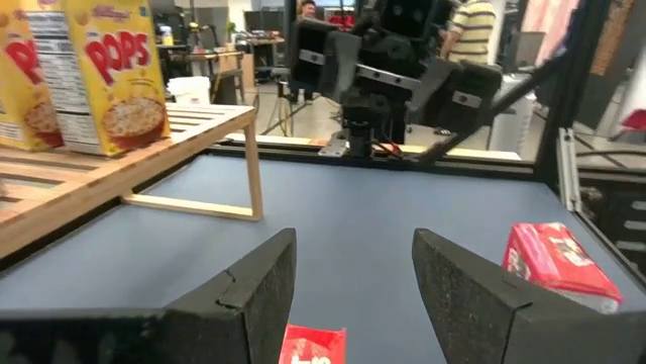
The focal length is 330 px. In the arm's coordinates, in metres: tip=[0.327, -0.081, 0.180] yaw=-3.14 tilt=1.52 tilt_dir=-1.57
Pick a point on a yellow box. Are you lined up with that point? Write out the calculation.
Yellow box: at (99, 56)
Spot straight below the gripper: below the picture
Error right in the picture ≈ -0.175 m
Error up in the picture ≈ 0.156 m
Picture right, in the arm's axes = (cos(yaw), sin(yaw)) = (cos(-3.14), sin(-3.14)) = (-1.000, -0.002)
Picture up, in the arm's axes = (-sin(yaw), cos(yaw)) = (0.002, -1.000)
Move = error right × picture right + error up × picture up = -0.175 × (-1.000, -0.002) + 0.156 × (0.002, -1.000) = (0.175, -0.156) m
Goal = tip + move = (0.327, -0.081) + (0.175, -0.156) = (0.502, -0.237) m
Length of the move = √(0.175² + (-0.156)²) = 0.234 m
Lined up (within 0.02 m)? 0.234 ≥ 0.02, so no
